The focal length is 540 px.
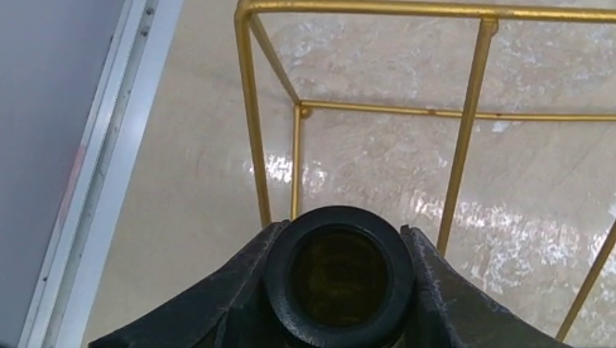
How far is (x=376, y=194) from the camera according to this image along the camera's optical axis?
387mm

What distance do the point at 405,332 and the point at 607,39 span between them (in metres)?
0.352

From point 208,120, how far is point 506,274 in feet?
0.788

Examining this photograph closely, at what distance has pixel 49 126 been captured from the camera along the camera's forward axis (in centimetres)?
40.3

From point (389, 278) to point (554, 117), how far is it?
0.316m

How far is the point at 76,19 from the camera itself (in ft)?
1.291

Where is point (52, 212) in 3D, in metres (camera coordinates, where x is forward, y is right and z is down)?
(0.425, -0.186, 0.028)

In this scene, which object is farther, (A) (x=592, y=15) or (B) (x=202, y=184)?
(B) (x=202, y=184)

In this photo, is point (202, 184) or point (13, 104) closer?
point (13, 104)

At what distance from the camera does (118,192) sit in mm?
409

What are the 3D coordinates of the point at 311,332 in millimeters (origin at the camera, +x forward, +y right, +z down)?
(107, 1, 30)

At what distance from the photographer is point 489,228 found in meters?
0.380

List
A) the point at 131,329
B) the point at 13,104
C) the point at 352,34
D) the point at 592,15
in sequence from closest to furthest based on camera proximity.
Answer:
the point at 131,329 < the point at 592,15 < the point at 13,104 < the point at 352,34

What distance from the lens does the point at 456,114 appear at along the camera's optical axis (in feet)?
1.250

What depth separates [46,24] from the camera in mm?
365

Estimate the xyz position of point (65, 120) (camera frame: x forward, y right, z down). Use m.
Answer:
(0.414, -0.174, -0.039)

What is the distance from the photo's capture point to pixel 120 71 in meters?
0.421

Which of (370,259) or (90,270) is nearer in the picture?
(370,259)

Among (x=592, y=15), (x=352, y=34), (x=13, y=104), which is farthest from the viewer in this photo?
(x=352, y=34)

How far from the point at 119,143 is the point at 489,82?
274 mm

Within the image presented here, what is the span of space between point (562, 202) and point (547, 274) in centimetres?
5.3

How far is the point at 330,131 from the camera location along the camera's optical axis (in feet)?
1.282

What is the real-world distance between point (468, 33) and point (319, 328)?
328mm
